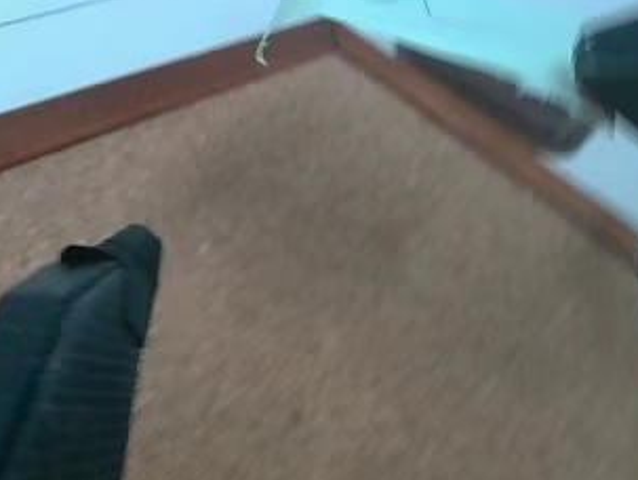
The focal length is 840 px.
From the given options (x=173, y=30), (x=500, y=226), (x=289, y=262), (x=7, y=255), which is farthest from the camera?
(x=173, y=30)

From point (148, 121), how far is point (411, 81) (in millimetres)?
109

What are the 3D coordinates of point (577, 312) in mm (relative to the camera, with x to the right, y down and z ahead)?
(75, 21, 241)

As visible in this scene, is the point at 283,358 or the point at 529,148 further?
the point at 529,148

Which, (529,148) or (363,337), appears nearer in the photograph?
(363,337)

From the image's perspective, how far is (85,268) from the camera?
0.300ft

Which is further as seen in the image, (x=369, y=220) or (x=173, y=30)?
(x=173, y=30)

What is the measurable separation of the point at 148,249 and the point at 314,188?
14.2 centimetres

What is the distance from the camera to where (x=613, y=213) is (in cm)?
28.1

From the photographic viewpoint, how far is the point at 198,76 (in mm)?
265

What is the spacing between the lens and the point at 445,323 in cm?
21.9

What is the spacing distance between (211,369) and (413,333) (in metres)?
0.056

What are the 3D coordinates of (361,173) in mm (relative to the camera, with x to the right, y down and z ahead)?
(13, -20, 257)

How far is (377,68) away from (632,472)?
168mm

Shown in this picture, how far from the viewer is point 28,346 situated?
0.239 feet

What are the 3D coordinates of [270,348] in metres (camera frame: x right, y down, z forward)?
(-0.011, 0.025, 0.194)

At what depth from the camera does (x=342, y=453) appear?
18.0 cm

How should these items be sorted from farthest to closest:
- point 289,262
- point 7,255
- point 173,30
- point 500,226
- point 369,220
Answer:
point 173,30, point 500,226, point 369,220, point 289,262, point 7,255

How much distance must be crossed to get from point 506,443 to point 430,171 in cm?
10.2

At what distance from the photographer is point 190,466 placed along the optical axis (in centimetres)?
16.6

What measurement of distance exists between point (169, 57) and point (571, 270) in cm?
15.6

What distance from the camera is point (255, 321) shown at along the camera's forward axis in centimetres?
19.9

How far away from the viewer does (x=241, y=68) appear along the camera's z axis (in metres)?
0.277
